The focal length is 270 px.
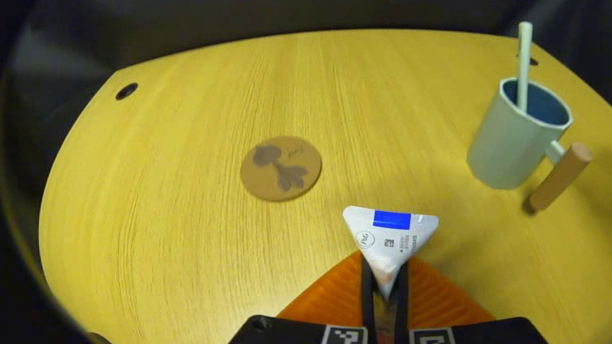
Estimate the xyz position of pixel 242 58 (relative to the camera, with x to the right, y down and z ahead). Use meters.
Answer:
(-0.137, -0.235, 0.461)

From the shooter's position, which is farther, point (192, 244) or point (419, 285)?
point (192, 244)

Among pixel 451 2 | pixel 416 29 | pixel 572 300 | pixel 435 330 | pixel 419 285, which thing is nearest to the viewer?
pixel 435 330

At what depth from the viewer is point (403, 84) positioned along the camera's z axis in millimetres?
359

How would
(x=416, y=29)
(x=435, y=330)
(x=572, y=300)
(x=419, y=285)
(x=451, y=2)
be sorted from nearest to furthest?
(x=435, y=330) → (x=419, y=285) → (x=572, y=300) → (x=451, y=2) → (x=416, y=29)

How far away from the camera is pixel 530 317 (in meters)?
0.13

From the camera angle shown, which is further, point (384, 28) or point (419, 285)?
point (384, 28)

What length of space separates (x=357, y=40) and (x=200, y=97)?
332 millimetres

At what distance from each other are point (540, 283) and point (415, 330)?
188 mm

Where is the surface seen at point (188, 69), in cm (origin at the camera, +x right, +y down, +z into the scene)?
(-25.2, -21.3, 46.0)

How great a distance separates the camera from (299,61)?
0.43 meters

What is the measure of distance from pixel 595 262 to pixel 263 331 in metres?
0.31

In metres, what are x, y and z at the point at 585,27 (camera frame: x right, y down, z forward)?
(0.786, -0.494, 0.328)

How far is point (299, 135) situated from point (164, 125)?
0.22 m

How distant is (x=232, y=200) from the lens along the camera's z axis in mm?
264

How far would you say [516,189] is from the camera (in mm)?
215

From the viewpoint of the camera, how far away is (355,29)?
509mm

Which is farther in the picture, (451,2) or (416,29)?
(416,29)

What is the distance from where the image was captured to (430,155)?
0.26 metres

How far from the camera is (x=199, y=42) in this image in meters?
0.49

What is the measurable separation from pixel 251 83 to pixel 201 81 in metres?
0.11

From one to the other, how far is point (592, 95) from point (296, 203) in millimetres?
643

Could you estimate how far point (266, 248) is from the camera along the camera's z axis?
22.7 cm
